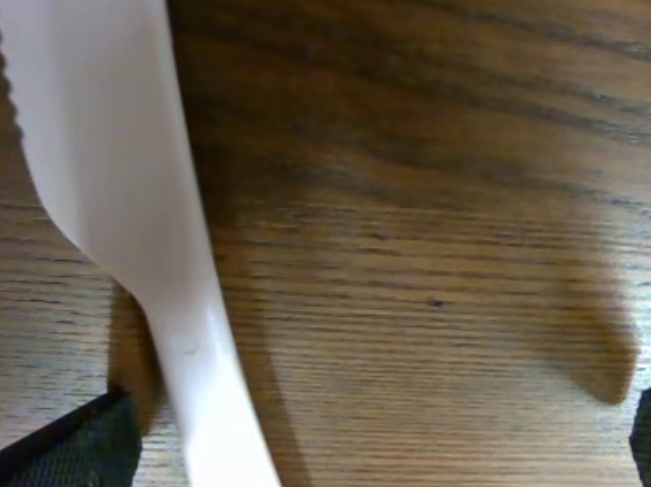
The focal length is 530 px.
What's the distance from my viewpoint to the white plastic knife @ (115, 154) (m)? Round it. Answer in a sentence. Measured from the camera, the white plastic knife @ (115, 154) is 0.07 m away.
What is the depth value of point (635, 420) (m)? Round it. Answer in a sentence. The z-distance from the camera to point (635, 420) is 0.09 m.
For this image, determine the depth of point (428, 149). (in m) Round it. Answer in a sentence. The distance from the camera to point (428, 149) is 0.07 m.
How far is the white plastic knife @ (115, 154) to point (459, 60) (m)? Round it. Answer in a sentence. The estimated distance from point (459, 60) to the white plastic knife @ (115, 154) is 0.05 m.
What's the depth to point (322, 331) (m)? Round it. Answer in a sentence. The camera is separated from point (322, 331) by 0.09 m.
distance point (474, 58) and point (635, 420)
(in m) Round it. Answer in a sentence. From point (474, 58) to point (635, 420) it is 0.07 m.
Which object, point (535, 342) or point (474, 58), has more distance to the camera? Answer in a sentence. Out of point (535, 342) and point (474, 58), the one further from the camera is point (535, 342).
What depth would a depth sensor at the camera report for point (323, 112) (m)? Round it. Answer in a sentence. The scene depth at point (323, 112) is 0.07 m.
